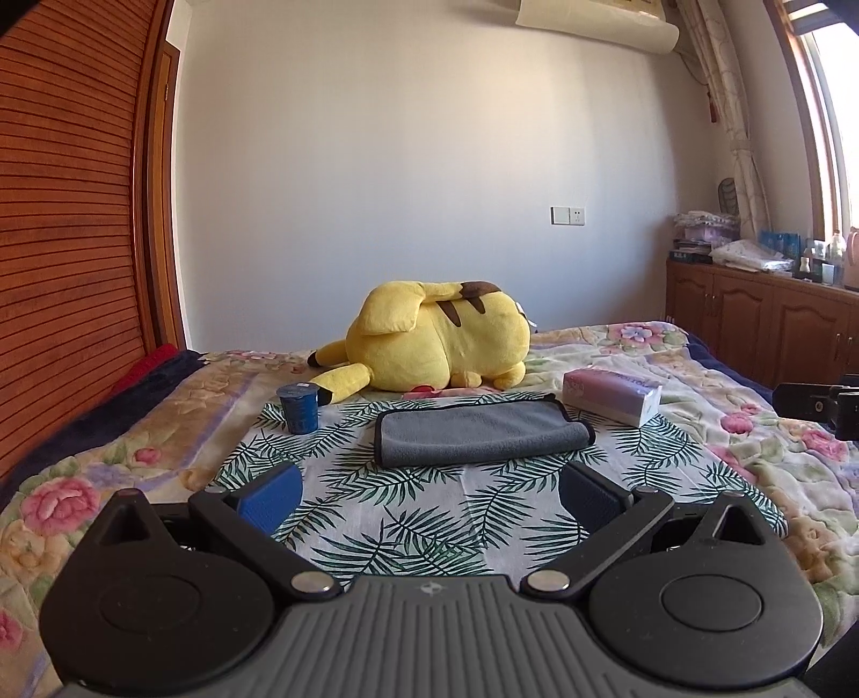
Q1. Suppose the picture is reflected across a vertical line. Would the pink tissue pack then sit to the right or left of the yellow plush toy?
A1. left

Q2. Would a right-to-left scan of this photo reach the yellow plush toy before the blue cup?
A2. yes

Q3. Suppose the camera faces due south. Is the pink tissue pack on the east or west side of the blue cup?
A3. west

